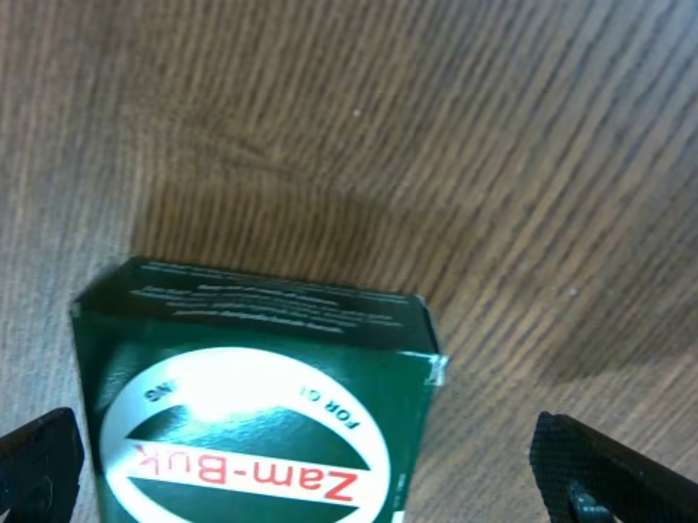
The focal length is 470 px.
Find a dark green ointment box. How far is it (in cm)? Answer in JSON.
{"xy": [259, 378], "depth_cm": 8.3}
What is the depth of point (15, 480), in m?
0.073
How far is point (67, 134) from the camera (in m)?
0.098
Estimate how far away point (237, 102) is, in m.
0.092
